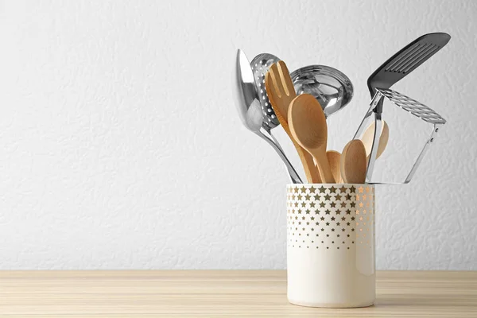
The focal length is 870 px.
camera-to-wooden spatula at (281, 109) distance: 45.0 inches.
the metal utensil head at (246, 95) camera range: 45.2 inches.
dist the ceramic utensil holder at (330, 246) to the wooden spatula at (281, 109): 7.5 inches.
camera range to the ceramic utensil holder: 43.2 inches.
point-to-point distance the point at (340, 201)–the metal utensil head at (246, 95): 7.4 inches.
